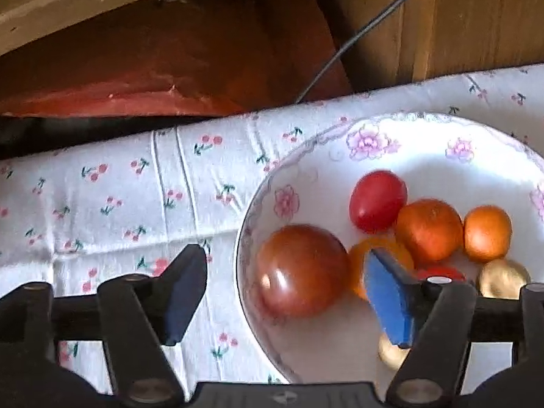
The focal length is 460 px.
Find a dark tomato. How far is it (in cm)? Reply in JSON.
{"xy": [301, 279], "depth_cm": 18.4}
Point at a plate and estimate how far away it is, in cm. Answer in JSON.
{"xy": [428, 148], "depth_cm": 26.3}
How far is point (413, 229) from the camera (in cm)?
21.1
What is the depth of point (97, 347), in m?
0.204
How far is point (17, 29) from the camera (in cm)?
17.9
